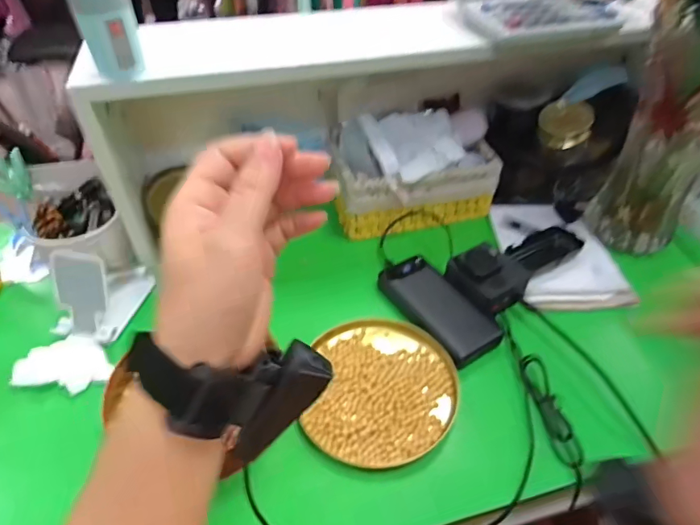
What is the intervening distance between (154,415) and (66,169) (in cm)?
51.4

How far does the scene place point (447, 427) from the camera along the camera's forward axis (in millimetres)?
446

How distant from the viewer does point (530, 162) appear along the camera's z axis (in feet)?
2.270

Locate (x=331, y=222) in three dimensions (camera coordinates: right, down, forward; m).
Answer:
(-0.027, -0.057, 0.656)

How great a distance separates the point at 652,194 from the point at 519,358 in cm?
28.4

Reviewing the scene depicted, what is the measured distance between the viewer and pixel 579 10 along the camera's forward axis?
20.40 inches

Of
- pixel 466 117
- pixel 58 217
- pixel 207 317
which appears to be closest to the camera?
pixel 207 317

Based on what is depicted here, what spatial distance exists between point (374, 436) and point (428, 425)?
5.5 cm

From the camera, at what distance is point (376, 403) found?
0.460m

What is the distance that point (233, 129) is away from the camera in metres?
0.619

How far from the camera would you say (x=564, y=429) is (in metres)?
0.437

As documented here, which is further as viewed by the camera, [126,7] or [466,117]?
[466,117]

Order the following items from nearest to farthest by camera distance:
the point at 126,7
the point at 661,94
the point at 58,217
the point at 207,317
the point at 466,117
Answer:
the point at 207,317 < the point at 126,7 < the point at 661,94 < the point at 58,217 < the point at 466,117

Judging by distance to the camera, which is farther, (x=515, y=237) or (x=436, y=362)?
(x=515, y=237)

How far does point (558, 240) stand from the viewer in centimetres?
60.9

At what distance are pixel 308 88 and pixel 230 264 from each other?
0.486 meters

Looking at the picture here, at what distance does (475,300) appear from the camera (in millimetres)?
527

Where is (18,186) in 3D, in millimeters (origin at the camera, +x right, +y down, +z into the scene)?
(-399, -92, 551)

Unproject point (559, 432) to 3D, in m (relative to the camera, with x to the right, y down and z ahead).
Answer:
(0.203, 0.165, 0.438)

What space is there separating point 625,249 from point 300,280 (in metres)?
0.445

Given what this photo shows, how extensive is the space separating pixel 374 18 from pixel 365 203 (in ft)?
0.866

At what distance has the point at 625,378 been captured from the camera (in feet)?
1.490

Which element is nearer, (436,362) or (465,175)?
(436,362)
